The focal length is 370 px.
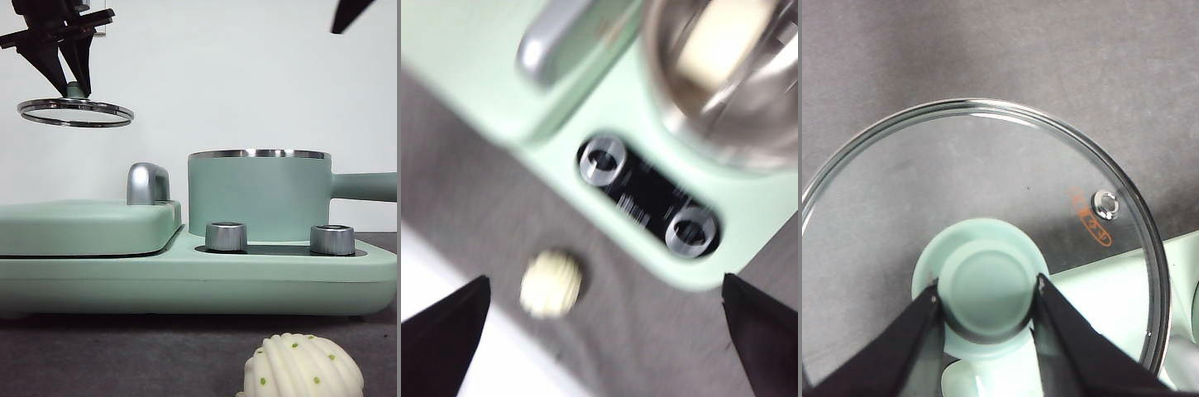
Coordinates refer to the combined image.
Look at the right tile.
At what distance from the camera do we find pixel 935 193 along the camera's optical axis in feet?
1.206

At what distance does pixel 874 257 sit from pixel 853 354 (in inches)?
3.40

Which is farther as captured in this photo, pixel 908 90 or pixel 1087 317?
pixel 908 90

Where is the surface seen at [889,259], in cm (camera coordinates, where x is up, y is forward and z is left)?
(-5.7, 35.1, 10.5)

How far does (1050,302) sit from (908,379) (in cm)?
4.0

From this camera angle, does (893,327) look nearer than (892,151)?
Yes

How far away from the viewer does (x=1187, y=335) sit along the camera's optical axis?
11.81 inches

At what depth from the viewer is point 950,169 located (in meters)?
0.373

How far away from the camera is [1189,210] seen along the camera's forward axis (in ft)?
1.299

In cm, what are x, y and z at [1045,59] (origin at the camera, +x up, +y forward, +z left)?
(15.0, 40.8, -4.8)

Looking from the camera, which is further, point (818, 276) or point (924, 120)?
point (818, 276)

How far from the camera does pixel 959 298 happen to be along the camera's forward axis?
0.104 m

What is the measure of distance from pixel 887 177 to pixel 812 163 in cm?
7.1

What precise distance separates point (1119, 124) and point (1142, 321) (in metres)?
0.227

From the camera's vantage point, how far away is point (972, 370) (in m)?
0.266

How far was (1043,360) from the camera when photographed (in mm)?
96

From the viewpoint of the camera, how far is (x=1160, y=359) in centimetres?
15.1

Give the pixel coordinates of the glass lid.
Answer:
[966, 240]
